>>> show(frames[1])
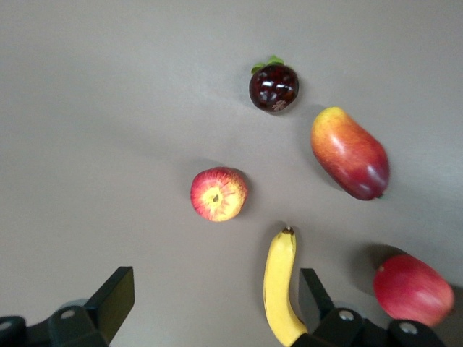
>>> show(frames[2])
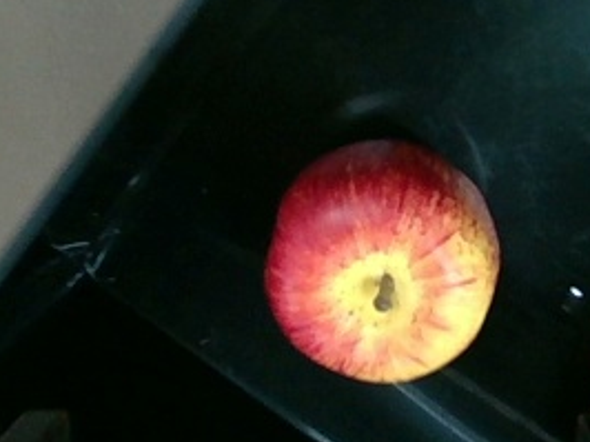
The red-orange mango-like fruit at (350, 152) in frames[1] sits 316 mm from the camera.
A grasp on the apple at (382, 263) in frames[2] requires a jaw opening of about 67 mm.
